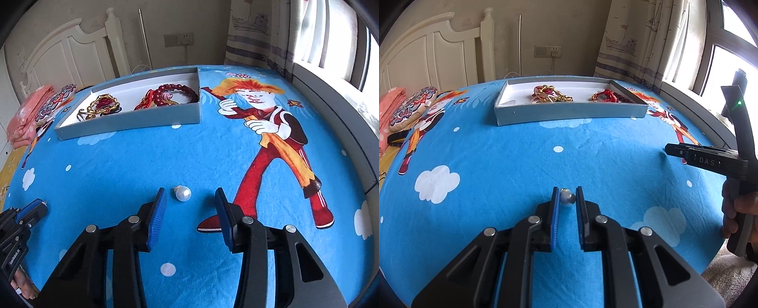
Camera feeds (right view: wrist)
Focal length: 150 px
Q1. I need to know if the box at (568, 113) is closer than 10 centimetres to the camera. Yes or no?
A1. no

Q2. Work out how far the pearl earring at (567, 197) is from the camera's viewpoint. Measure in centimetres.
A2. ~12.0 centimetres

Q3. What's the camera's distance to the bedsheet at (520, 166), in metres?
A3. ~0.164 metres

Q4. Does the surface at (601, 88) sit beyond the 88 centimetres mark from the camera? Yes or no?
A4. no

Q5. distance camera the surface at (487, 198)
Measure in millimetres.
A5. ~129 millimetres

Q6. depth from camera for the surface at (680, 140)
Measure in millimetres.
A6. ~246 millimetres

